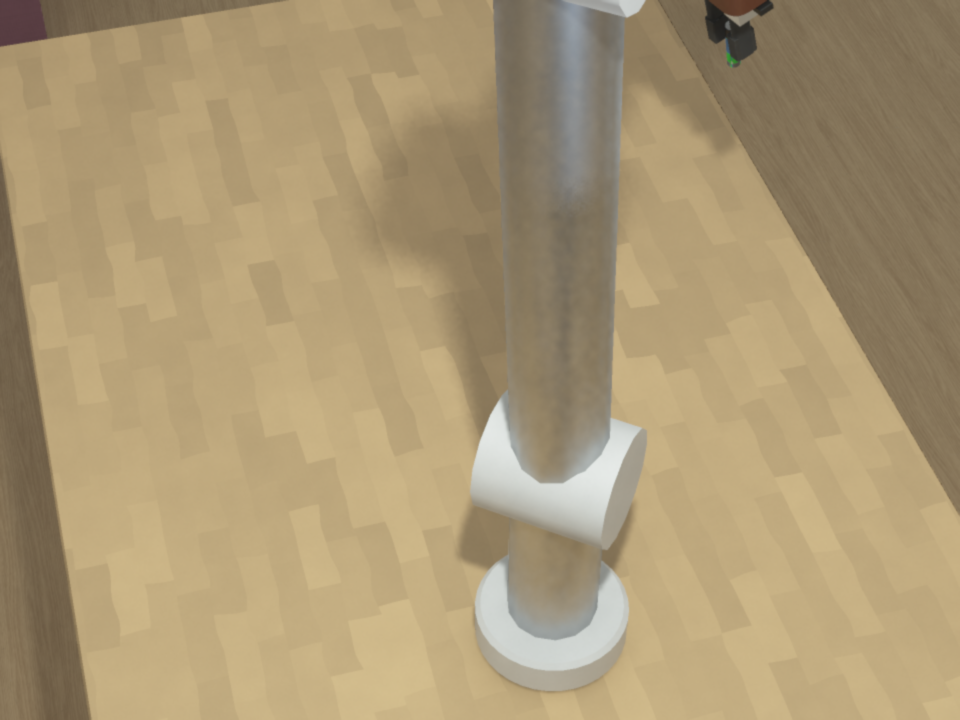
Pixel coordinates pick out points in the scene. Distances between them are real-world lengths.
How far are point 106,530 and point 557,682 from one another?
0.387m

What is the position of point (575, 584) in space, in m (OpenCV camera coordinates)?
(0.068, 0.160, 1.301)

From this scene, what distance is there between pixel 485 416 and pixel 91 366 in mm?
345

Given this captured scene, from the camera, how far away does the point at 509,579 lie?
133.3 cm

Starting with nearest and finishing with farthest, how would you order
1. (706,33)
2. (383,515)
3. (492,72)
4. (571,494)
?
(571,494) → (383,515) → (492,72) → (706,33)

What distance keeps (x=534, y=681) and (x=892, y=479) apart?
0.362 m

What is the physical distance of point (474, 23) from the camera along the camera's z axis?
1.919 metres

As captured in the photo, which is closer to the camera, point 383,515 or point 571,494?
point 571,494

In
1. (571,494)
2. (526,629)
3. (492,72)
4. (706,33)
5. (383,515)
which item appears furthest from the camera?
(706,33)

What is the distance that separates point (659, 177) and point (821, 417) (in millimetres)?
327

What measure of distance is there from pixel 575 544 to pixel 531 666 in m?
0.121

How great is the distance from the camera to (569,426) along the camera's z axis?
1161 mm

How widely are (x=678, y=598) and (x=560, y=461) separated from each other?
0.900ft

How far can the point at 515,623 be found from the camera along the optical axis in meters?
1.357

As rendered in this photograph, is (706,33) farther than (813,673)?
Yes

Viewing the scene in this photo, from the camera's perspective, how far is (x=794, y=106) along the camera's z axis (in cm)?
288.7

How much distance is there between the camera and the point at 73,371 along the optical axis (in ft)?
5.173

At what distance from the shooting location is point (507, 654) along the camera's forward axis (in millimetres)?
1341

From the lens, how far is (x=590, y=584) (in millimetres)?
1316

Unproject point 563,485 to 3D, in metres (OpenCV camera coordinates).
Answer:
(0.055, 0.083, 1.209)

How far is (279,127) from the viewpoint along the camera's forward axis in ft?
5.910

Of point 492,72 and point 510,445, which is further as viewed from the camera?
point 492,72

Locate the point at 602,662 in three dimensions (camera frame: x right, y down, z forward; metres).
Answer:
(0.090, 0.223, 1.348)
